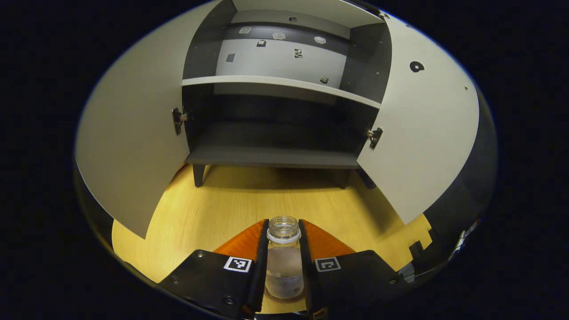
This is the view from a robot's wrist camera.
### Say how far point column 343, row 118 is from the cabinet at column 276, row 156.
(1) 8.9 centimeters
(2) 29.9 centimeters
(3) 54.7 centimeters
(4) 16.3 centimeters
(2)

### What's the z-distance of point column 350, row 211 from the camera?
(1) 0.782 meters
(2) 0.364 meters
(2)

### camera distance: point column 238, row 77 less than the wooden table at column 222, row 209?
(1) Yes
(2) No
(1)

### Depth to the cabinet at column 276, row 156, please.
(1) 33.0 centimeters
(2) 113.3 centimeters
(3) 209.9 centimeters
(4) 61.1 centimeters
(1)

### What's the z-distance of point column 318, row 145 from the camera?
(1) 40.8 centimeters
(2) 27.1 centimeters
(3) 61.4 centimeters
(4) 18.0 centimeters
(1)

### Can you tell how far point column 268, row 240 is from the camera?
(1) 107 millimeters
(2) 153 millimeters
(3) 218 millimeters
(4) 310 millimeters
(1)

